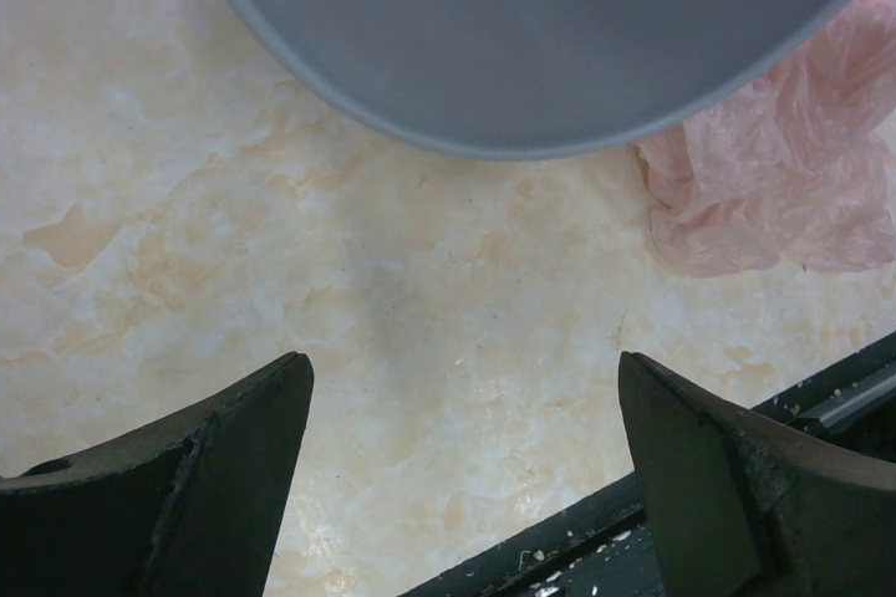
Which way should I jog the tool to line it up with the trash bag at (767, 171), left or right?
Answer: right
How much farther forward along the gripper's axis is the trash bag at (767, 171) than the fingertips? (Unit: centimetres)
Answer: approx. 19.7 cm
